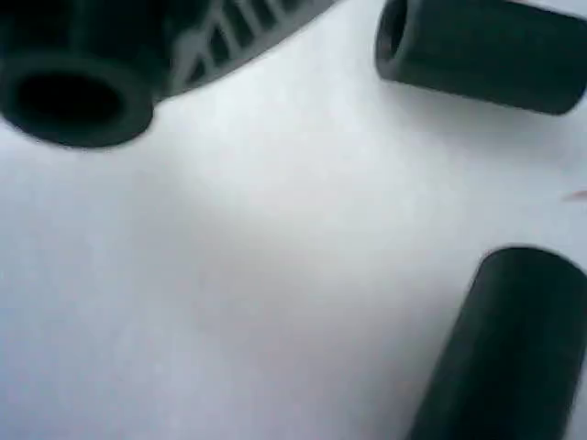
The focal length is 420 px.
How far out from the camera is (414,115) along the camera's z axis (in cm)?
14.1

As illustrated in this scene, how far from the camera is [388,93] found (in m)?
0.14

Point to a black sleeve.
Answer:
[74, 96]
